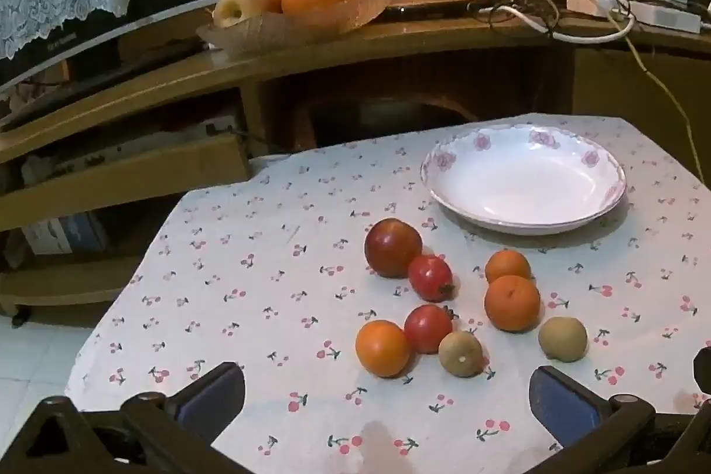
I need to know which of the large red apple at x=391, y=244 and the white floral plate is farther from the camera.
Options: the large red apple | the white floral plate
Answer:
the white floral plate
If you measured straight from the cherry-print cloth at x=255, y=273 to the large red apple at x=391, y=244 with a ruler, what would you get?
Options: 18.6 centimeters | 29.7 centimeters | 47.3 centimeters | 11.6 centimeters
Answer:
11.6 centimeters
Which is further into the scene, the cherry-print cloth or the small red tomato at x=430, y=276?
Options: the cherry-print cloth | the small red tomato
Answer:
the cherry-print cloth
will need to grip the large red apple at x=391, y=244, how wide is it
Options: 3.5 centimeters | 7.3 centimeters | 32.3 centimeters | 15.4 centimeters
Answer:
3.5 centimeters
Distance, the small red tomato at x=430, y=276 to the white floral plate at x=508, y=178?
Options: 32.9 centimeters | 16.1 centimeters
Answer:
16.1 centimeters
